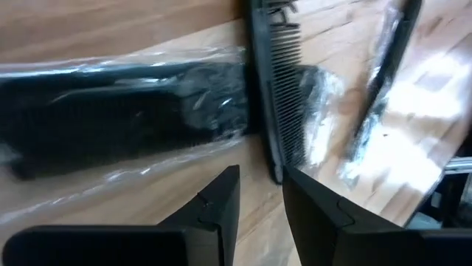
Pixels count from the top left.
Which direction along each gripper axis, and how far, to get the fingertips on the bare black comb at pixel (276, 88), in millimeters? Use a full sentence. The gripper-frame move from the fingertips to the bare black comb at pixel (276, 88) is 7 mm right, 39 mm up and 6 mm forward.
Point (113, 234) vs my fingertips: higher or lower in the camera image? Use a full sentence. In the camera image, point (113, 234) appears lower than the fingertips.
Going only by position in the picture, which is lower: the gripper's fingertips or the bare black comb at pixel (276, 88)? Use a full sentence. In the picture, the gripper's fingertips appear lower than the bare black comb at pixel (276, 88).
